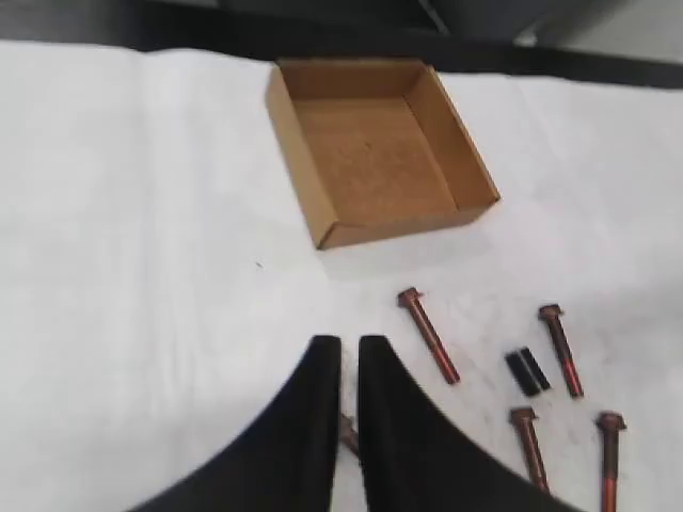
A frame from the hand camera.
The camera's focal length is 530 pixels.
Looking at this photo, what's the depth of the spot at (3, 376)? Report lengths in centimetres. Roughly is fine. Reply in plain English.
From the lens, the spot at (3, 376) is about 28 cm away.
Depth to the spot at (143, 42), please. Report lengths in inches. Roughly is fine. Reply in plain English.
The spot at (143, 42) lies at roughly 17 in from the camera.
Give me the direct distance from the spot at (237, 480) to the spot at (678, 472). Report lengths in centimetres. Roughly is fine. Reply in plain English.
The estimated distance from the spot at (678, 472) to the spot at (237, 480) is 45 cm.
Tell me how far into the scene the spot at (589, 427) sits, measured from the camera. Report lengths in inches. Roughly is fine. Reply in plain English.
Seen from the camera, the spot at (589, 427) lies at a depth of 15 in.
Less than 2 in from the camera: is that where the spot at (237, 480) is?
No.
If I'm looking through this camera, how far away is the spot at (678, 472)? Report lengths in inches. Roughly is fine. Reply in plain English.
The spot at (678, 472) is at a depth of 16 in.
